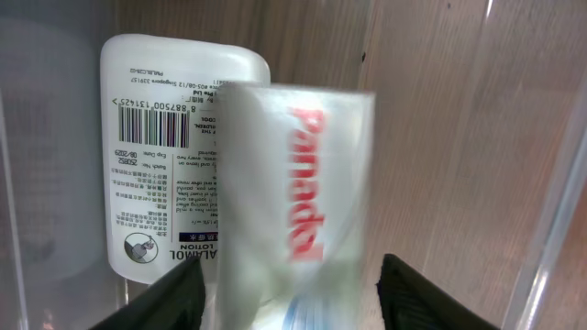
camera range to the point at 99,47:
12.5 centimetres
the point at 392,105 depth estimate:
15.9 centimetres
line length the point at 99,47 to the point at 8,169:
6.8 centimetres
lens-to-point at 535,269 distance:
21.2 centimetres
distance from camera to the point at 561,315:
23.1 centimetres
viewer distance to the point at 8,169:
13.1 centimetres
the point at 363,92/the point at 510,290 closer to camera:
the point at 363,92
